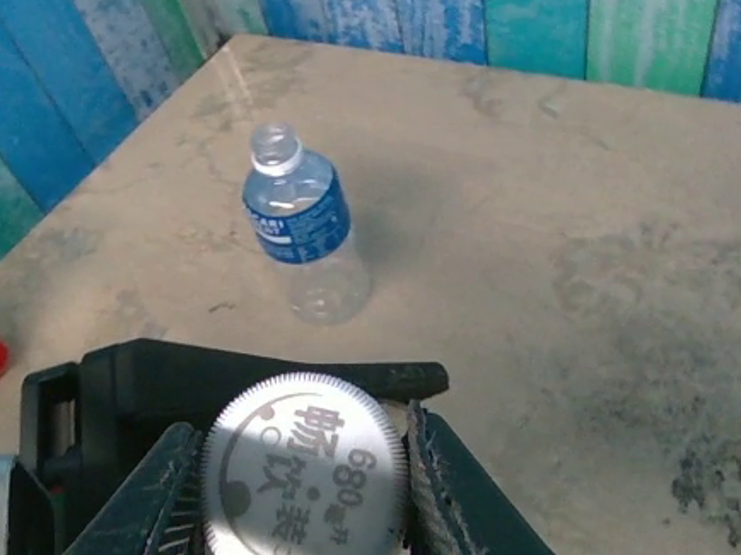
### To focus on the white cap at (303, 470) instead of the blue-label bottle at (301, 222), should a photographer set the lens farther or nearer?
Nearer

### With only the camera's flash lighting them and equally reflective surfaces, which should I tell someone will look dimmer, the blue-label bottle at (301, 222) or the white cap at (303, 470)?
The blue-label bottle

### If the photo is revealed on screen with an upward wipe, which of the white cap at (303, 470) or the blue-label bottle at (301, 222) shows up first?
The white cap

